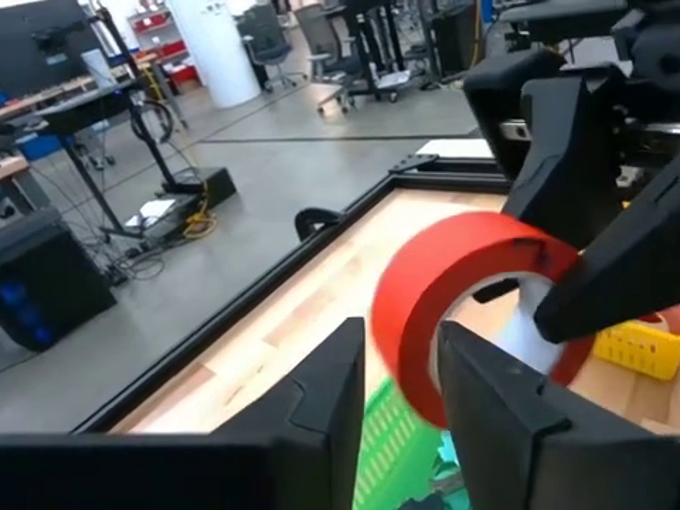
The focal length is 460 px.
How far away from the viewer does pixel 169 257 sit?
3096mm

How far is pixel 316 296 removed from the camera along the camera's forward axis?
572 millimetres

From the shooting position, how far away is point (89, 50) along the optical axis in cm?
320.3

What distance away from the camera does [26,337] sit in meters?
2.56

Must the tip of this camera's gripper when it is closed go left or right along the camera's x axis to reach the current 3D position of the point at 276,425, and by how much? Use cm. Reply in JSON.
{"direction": "left", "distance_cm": 2.3}

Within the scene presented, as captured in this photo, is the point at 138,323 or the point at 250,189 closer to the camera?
the point at 138,323

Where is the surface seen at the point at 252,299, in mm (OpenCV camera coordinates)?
(-109, 56, 583)

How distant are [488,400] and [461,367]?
13 mm

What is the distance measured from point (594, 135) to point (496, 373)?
0.432 feet

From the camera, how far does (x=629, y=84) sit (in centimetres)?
16.0

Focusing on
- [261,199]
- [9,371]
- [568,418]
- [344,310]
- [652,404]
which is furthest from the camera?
[261,199]

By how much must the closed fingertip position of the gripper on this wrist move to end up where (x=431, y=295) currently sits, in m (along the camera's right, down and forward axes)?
(0.009, -0.010, 0.008)

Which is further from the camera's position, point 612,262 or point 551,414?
point 612,262

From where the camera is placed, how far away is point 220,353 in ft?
1.74

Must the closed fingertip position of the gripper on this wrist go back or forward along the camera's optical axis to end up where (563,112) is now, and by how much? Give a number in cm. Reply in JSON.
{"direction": "forward", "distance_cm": 5.5}

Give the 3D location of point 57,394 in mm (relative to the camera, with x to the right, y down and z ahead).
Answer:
(-1298, 643, 2140)

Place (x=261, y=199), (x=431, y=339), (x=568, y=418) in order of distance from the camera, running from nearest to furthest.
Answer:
(x=568, y=418) → (x=431, y=339) → (x=261, y=199)

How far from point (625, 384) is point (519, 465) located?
1.116ft

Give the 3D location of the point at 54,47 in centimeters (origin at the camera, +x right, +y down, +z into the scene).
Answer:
(-186.1, -135.4, 305.6)

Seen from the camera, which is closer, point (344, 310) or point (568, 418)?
point (568, 418)

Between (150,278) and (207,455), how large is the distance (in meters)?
3.11

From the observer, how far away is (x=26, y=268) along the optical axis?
8.179 feet

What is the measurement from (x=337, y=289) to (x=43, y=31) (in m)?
3.40

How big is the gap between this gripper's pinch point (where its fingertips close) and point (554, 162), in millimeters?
99

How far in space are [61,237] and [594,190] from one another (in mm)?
2921

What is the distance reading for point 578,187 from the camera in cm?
16.9

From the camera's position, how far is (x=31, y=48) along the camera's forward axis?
9.744ft
